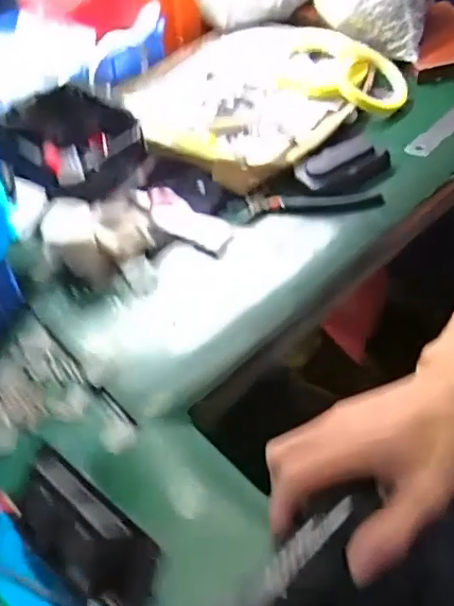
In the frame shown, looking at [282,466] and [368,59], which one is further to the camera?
[368,59]

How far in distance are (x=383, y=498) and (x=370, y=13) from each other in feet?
1.956

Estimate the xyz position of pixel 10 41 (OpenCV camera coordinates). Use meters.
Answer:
(-0.268, -0.322, 0.713)

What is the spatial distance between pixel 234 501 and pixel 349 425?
0.105 m

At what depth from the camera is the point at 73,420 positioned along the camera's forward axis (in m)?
0.458

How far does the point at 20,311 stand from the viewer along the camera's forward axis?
1.700 ft

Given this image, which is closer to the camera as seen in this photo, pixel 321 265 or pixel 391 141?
pixel 321 265

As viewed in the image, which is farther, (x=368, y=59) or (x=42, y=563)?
(x=368, y=59)

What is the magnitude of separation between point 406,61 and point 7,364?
59.1 centimetres

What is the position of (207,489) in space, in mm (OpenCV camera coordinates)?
(-14, 130, 422)

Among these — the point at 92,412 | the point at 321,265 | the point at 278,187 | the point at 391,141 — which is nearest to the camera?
the point at 92,412

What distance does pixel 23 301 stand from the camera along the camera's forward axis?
520mm

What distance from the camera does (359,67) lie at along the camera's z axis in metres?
0.695

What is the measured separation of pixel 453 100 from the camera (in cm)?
70.8

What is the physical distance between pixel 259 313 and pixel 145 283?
0.110m

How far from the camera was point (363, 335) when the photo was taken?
1.184 meters

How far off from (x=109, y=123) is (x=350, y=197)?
0.271 m

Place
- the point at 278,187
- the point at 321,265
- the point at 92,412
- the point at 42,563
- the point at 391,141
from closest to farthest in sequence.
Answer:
the point at 42,563, the point at 92,412, the point at 321,265, the point at 278,187, the point at 391,141

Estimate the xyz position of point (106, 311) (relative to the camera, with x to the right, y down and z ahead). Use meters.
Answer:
(-0.110, 0.008, 0.542)

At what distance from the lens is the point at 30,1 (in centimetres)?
70.7

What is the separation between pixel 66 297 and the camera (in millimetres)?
552

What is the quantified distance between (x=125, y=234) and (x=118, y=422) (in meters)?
0.194

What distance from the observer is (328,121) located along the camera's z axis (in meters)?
0.659
